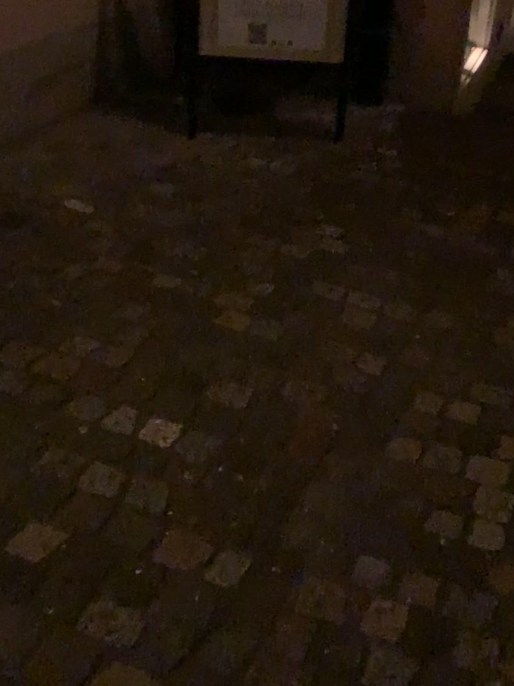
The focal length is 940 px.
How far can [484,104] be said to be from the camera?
4354 millimetres

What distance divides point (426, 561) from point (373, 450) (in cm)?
34

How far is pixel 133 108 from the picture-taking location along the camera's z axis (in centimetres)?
378

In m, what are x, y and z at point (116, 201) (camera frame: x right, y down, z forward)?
(-0.45, -0.45, 3.01)

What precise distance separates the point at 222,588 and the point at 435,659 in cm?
39

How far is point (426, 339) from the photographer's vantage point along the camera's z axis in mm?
2464

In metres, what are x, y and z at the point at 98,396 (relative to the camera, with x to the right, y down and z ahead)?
(-0.35, 0.12, 2.14)

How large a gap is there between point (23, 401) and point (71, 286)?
518mm

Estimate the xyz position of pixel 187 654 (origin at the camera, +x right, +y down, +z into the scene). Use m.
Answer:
(-0.11, 0.51, 1.57)

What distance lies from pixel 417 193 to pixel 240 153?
0.68 meters

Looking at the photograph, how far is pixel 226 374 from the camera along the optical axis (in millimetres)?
2257

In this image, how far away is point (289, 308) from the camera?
100 inches

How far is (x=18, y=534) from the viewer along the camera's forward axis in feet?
5.80

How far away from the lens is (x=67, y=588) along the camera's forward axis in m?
1.67

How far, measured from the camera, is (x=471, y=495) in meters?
1.95

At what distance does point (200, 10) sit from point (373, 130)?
2.92 feet

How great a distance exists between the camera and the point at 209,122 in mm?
3752
